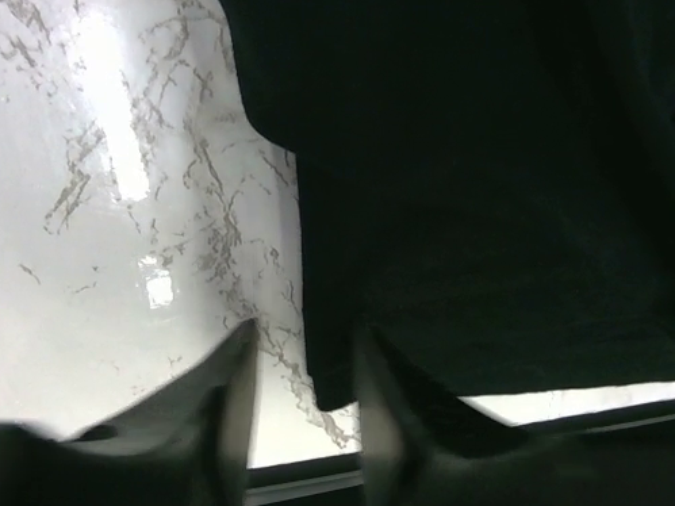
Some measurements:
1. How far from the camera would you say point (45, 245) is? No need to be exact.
From the lens, point (45, 245) is about 13 cm away.
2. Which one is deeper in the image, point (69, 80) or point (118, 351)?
From the camera's viewpoint, the farther of point (118, 351) and point (69, 80) is point (118, 351).
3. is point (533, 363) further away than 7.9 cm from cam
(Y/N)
Y
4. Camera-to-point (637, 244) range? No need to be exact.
The camera is separated from point (637, 244) by 15 cm.
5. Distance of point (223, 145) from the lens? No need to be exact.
The photo places point (223, 145) at a depth of 13 cm.
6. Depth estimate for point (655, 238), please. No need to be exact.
Relative to the camera, point (655, 238) sits at a depth of 15 cm.
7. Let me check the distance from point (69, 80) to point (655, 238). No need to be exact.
The vector from point (69, 80) to point (655, 238) has a length of 16 cm.
